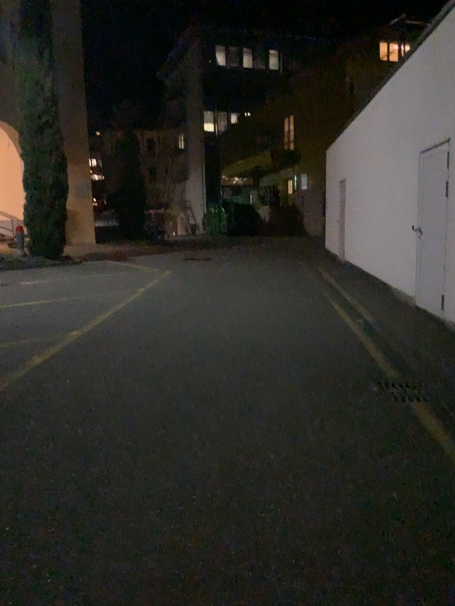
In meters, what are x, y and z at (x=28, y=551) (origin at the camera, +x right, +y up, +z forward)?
(-0.83, -1.08, 2.13)

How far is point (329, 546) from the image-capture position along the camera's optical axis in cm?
217

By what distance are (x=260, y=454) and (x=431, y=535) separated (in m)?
1.02

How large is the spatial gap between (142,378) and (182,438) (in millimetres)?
1111

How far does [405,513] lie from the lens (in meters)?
2.41

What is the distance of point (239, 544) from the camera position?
7.15ft

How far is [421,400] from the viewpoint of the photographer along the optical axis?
3.79 m

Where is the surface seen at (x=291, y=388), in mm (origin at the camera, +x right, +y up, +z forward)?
(517, -732, 4023)

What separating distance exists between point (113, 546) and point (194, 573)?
1.31ft

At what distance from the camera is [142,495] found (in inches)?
101

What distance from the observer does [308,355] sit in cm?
472

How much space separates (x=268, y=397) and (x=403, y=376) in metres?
1.25

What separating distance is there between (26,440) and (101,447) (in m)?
0.50

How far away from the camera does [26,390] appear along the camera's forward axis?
12.9ft

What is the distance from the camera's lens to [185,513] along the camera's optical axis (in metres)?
2.40

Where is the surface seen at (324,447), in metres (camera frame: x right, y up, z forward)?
(0.60, -0.92, 3.07)

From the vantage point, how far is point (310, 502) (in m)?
2.50

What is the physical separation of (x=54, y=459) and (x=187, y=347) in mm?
2108
